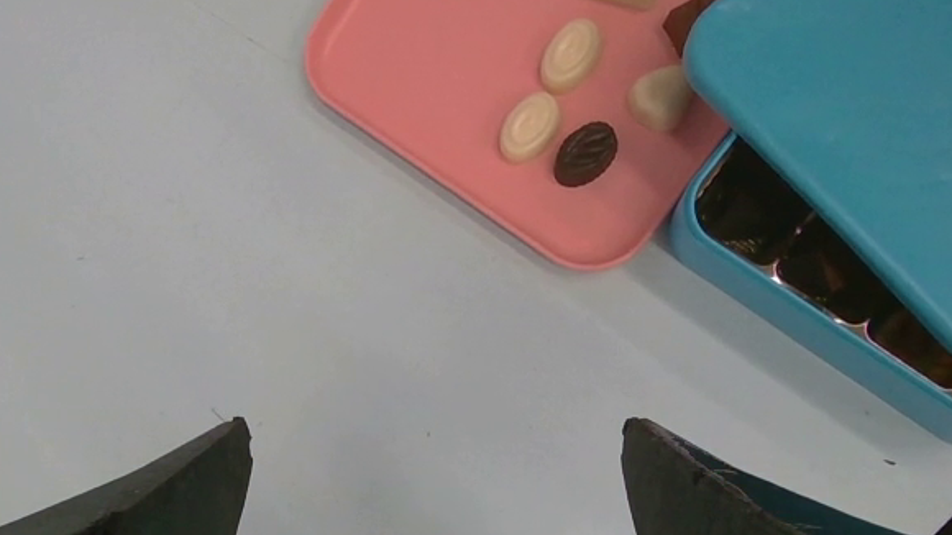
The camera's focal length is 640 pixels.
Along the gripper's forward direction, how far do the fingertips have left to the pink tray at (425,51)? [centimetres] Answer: Something like 28 centimetres.
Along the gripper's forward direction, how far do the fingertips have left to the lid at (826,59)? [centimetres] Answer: Something like 17 centimetres.
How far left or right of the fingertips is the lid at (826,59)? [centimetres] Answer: 16 centimetres right, approximately.
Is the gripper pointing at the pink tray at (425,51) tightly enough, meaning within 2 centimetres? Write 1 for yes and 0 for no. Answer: 0
